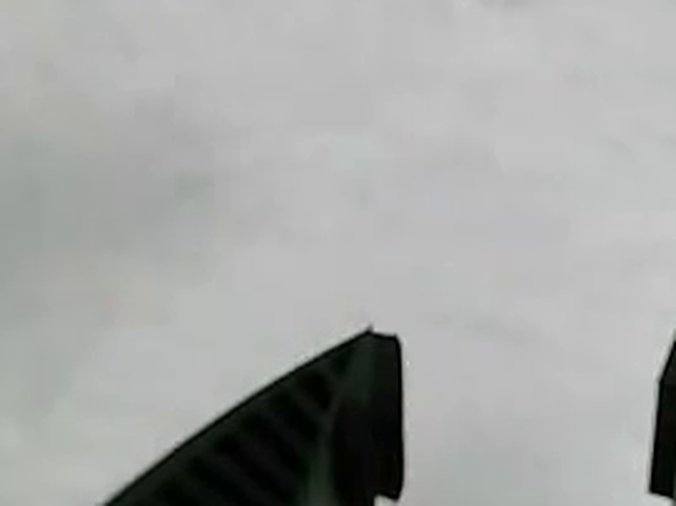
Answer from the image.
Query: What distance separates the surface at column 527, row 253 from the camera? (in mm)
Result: Depth: 215 mm.
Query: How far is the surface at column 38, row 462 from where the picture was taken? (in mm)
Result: It's roughly 250 mm from the lens.
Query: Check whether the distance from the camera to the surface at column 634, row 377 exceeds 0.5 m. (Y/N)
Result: N.
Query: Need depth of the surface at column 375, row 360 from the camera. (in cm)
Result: The depth is 13.1 cm.
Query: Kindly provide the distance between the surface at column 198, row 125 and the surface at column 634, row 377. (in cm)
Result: It's about 10.0 cm.
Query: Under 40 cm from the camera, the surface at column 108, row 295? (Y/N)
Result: Y.
